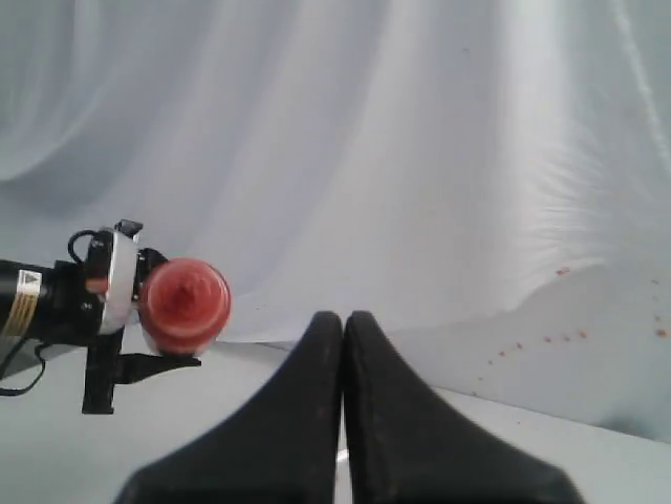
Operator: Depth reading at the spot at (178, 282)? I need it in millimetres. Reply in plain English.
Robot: I'd estimate 434mm.
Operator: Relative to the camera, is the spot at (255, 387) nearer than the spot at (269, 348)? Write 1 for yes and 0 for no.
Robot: 1
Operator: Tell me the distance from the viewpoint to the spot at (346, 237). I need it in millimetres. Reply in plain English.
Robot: It's about 775mm away.
